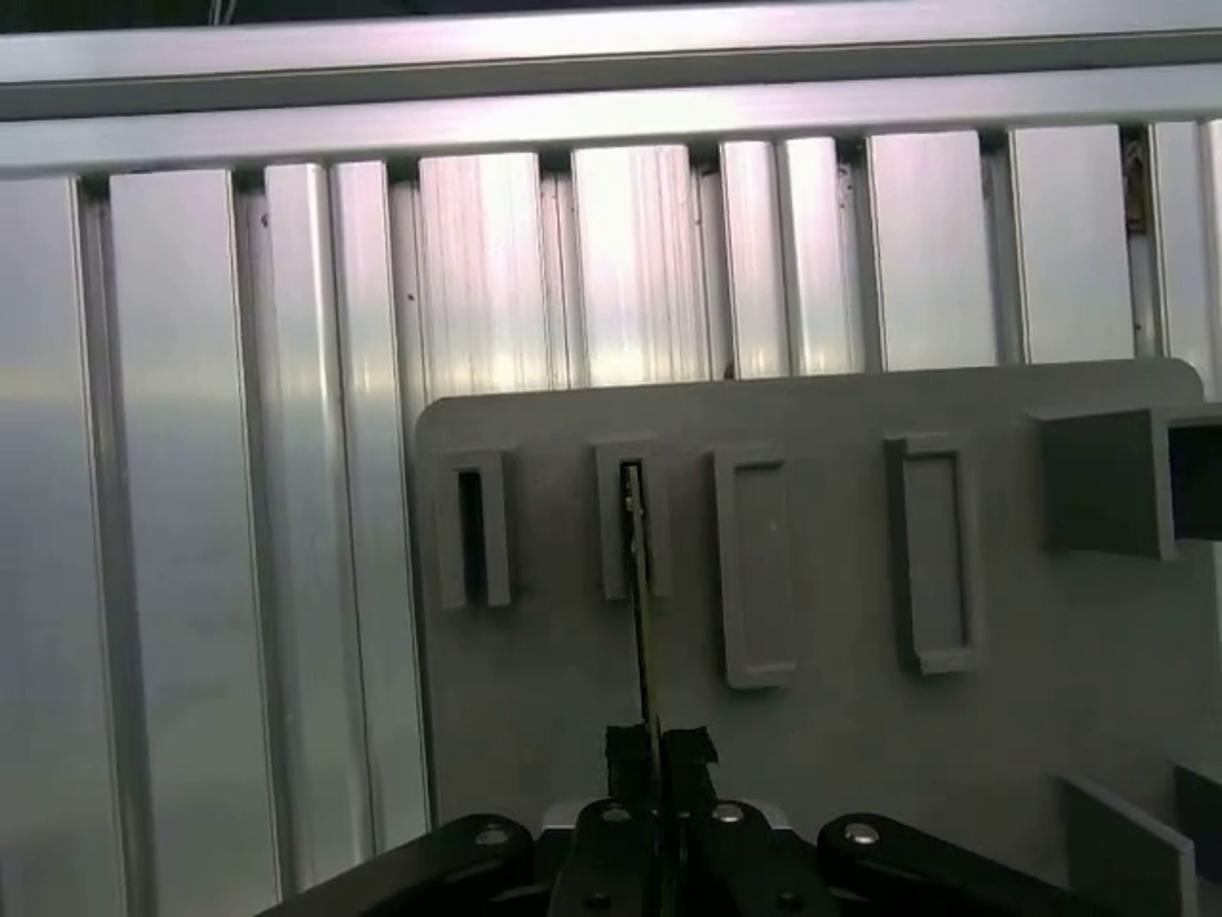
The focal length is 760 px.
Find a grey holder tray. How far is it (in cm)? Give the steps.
Location: (888, 639)
Edge pixels: (817, 379), (817, 830)
Span in pixels = 830 − 379 = 451 px
True span ≈ 11.5 cm
Distance = focal length × true span ÷ span in pixels = 760 × 11.5 ÷ 451 = 19.4 cm
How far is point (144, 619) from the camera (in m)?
0.193
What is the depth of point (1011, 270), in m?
0.205
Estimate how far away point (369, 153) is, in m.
0.197
